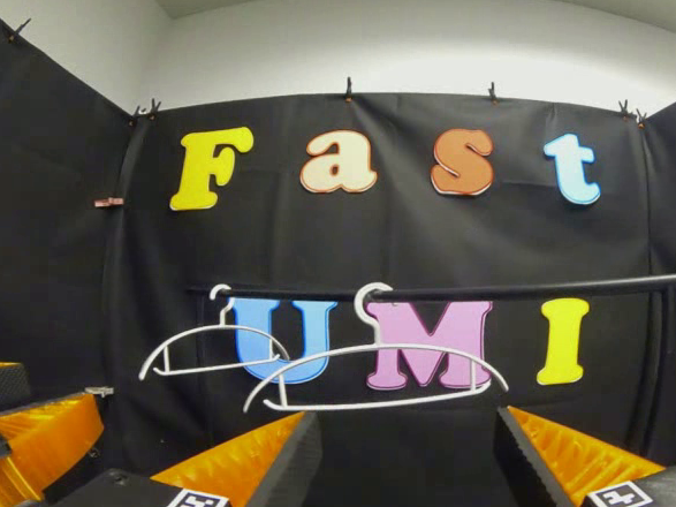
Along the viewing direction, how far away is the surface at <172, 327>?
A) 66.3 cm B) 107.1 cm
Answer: B)
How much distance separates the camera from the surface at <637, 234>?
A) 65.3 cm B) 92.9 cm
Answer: B)
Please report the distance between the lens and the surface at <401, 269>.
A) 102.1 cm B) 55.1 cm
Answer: A)
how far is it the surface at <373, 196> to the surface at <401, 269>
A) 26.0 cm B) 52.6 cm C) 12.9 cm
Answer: A)
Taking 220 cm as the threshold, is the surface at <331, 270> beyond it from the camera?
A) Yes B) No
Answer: B)
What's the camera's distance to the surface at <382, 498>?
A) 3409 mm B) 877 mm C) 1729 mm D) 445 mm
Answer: B)
